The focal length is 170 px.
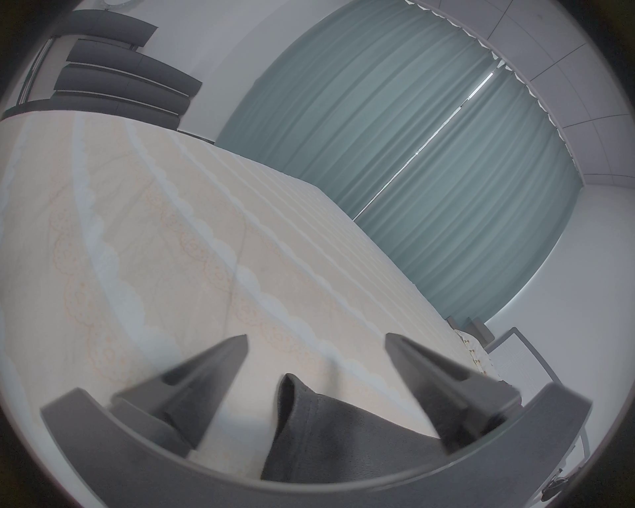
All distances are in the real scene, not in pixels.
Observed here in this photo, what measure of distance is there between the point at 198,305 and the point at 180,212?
0.086 m

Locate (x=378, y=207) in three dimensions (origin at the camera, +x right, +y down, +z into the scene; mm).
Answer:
(479, -355, 1278)

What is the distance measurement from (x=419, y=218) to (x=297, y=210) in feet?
3.998

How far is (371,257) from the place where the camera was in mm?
591

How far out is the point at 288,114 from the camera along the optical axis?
1274 millimetres

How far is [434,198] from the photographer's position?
1152 mm

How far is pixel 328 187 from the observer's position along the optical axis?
133.3 cm

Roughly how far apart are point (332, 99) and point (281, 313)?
169.5cm

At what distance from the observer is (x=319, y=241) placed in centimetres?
31.2

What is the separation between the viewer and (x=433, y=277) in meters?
1.301

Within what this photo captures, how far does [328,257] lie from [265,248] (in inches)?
5.27

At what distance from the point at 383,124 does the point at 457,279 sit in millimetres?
1450

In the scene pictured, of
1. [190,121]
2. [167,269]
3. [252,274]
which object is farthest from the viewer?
[190,121]

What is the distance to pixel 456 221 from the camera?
1.140m

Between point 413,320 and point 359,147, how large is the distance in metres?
1.298

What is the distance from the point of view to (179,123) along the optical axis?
113.4cm

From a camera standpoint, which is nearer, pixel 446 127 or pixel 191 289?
pixel 191 289

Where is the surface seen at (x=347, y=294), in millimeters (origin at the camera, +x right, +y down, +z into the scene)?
(40, 55, 227)

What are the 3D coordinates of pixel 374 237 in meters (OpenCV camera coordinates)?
(0.461, -0.125, 1.333)

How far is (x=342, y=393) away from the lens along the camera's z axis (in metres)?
0.100

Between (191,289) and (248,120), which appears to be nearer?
(191,289)

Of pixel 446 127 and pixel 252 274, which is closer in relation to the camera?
pixel 252 274

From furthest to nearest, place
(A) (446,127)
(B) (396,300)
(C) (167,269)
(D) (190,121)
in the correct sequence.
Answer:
(D) (190,121), (A) (446,127), (B) (396,300), (C) (167,269)
